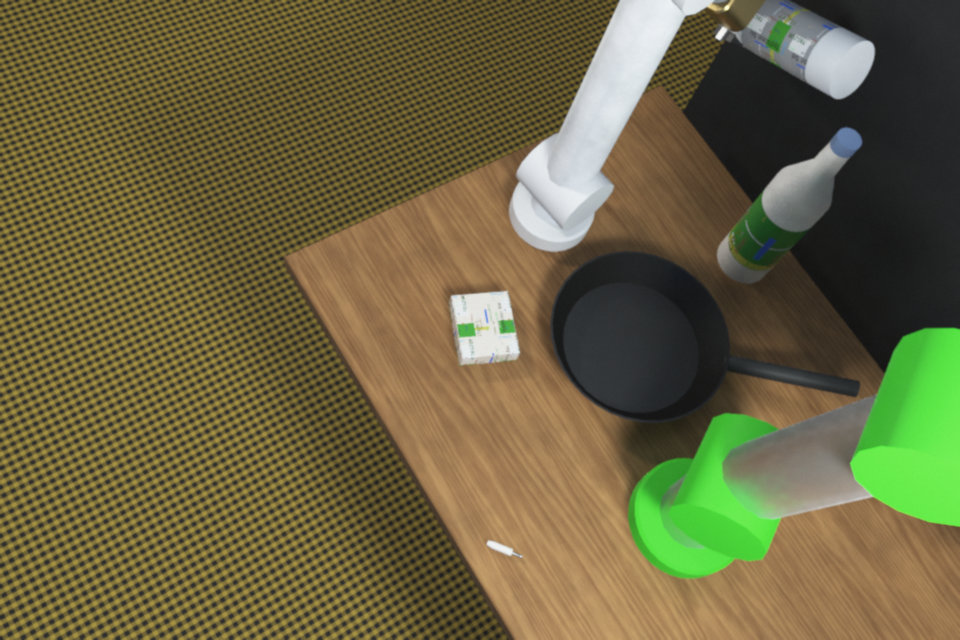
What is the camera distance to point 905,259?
4.606 feet

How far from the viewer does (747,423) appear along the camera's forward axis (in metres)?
1.058

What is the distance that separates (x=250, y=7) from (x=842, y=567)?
6.376ft

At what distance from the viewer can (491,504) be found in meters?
1.196

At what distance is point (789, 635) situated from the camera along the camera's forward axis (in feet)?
3.910

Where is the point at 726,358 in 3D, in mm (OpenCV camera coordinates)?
(319, 50, 1280)

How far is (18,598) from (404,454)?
3.476 ft

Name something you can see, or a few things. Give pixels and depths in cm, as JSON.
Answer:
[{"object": "pan", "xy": [653, 340], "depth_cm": 131.9}]

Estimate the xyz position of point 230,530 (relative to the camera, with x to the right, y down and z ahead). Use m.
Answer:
(-0.493, 0.416, 1.955)

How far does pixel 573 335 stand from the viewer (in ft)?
4.271

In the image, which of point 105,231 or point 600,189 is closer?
point 600,189

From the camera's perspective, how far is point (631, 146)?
56.96 inches

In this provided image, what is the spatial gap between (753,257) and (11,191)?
164.2 cm

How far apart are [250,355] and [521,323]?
976mm

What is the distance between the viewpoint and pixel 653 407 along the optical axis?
1279 mm

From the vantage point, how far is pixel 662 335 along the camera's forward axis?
1.324 m

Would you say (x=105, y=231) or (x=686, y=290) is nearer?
(x=686, y=290)
